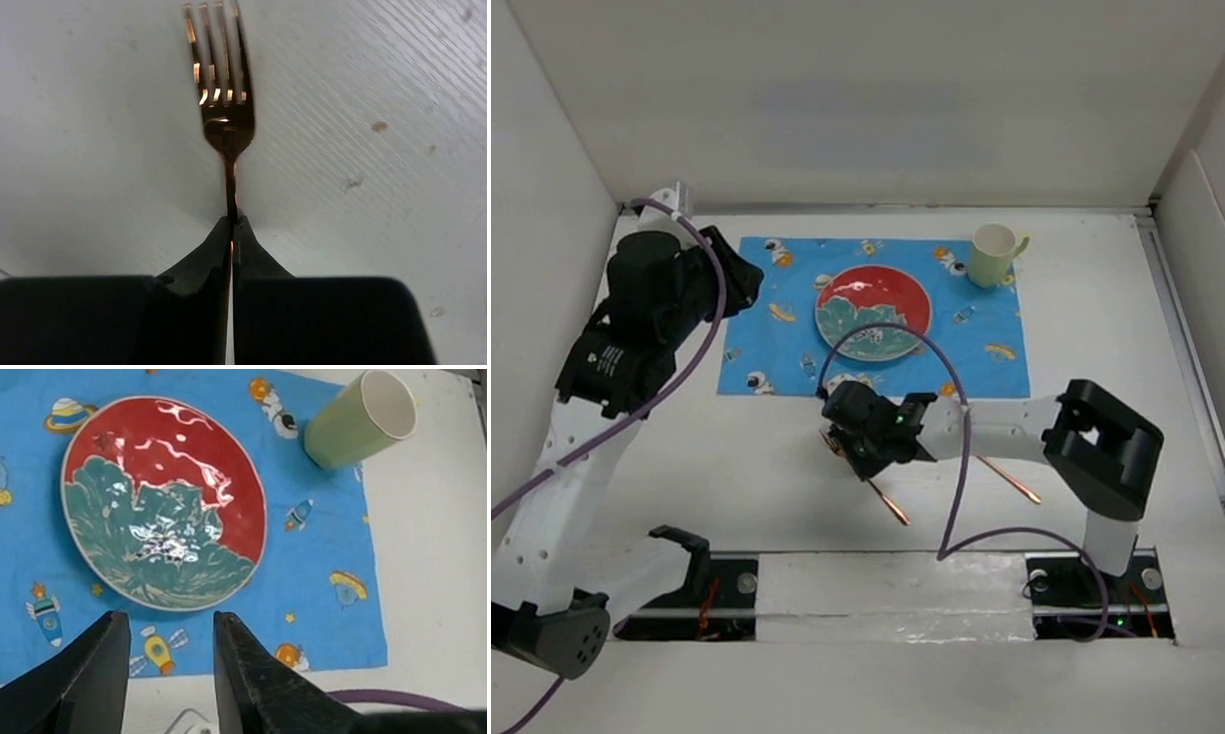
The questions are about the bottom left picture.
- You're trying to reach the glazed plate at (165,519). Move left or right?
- left
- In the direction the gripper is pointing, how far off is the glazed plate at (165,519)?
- ~0.286 m
